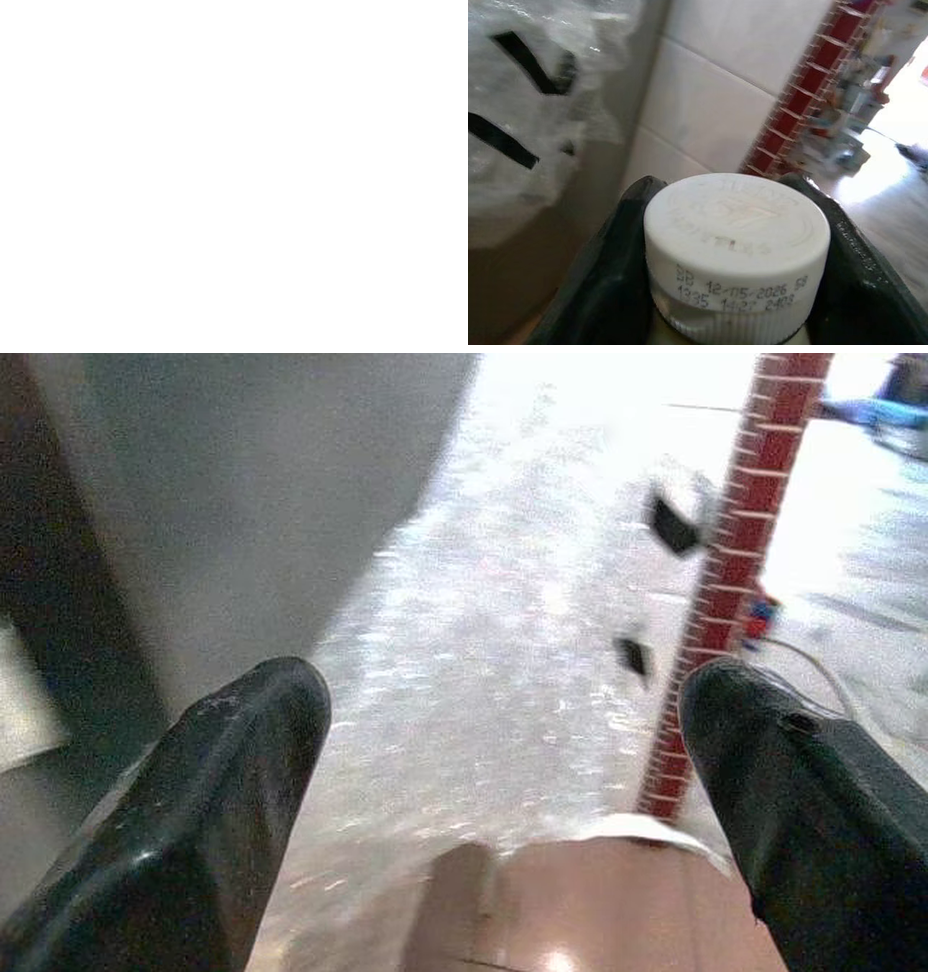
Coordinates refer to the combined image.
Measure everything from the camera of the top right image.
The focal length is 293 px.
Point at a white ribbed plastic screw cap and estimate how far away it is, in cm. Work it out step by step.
Pixel: (736, 248)
Opposite edges: (646, 258), (826, 258)
Apparent span = 826 - 646 = 180 px
Real span ~ 3.7 cm
Depth = focal length * real span / apparent span = 293 * 3.7 / 180 = 6.0 cm
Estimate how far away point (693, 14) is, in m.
0.616
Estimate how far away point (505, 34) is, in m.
0.207
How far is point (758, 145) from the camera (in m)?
0.646
